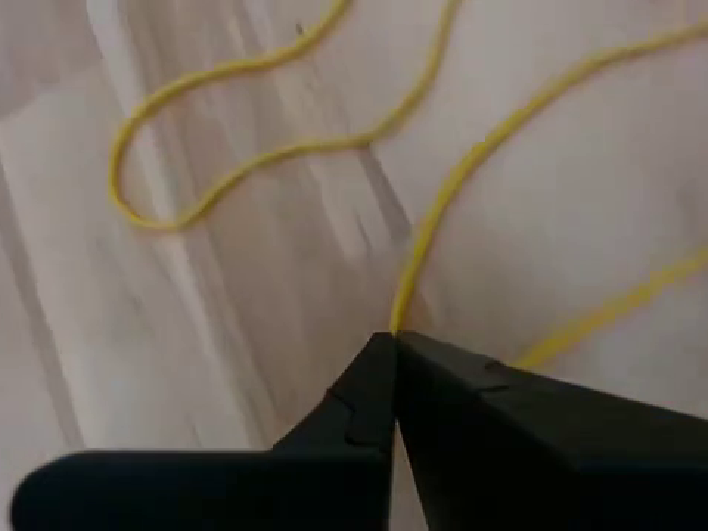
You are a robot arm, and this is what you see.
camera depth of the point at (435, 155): 0.105 metres
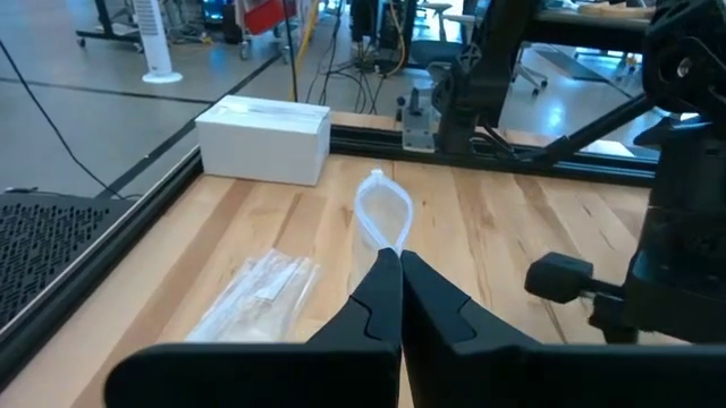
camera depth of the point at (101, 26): 3.690 metres
